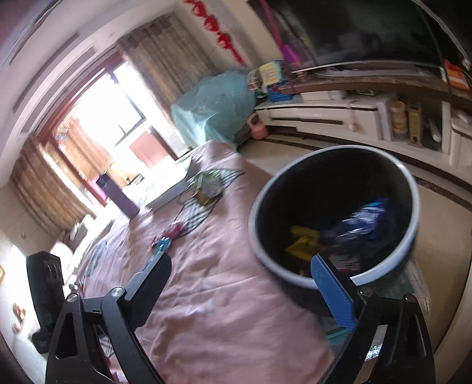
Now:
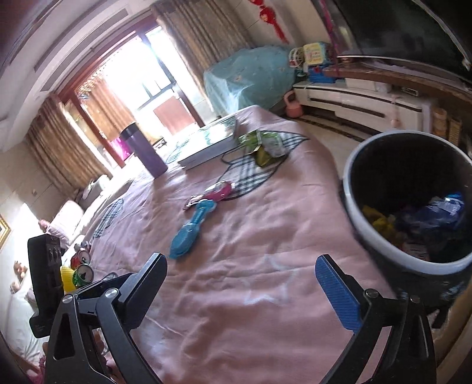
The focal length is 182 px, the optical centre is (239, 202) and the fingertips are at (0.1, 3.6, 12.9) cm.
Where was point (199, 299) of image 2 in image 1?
[160, 314]
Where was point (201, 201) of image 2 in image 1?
[161, 240]
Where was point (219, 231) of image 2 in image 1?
[172, 263]
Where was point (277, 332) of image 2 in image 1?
[206, 334]
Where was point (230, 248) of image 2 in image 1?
[178, 275]
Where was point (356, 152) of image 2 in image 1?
[271, 183]
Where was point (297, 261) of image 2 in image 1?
[220, 281]
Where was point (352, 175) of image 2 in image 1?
[262, 207]
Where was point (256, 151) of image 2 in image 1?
[196, 194]
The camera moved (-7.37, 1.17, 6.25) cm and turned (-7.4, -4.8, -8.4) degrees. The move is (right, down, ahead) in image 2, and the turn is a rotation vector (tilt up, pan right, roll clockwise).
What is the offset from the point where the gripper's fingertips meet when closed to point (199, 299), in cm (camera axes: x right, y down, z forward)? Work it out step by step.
Same point in image 1: (160, 314)
Lens distortion: too large to triangulate
Depth by eye ≈ 17.7 cm
Right of the camera ≈ -4.4 cm
Down from the camera ≈ 10.7 cm
From the fingertips = (right, down, depth) − fingertips = (-4.4, 10.7, 17.7) − (0.1, 3.6, 12.9) = (-4.5, 7.1, 4.8) cm
Would closing now pinch that exact spot? no
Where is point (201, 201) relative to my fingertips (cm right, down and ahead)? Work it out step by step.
Same point in image 1: (161, 240)
Lens distortion: too large to triangulate
Depth by eye ≈ 29.0 cm
Right of the camera ≈ -6.2 cm
Down from the camera ≈ -0.2 cm
From the fingertips = (right, down, depth) − fingertips = (-6.2, -0.2, 29.0) − (0.1, 3.6, 12.9) = (-6.3, -3.8, 16.1) cm
Would closing now pinch that exact spot? no
